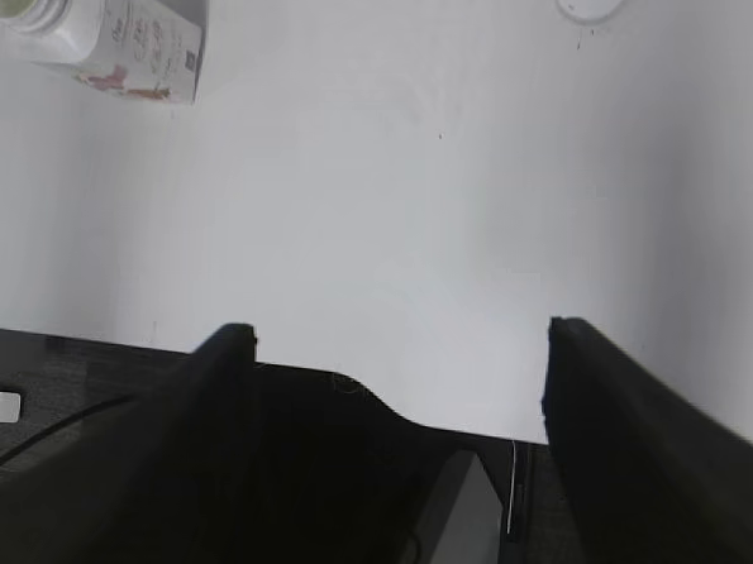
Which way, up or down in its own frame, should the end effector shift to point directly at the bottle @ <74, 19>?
up

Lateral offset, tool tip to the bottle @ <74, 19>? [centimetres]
left 15.9 cm

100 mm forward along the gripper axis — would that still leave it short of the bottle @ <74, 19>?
yes

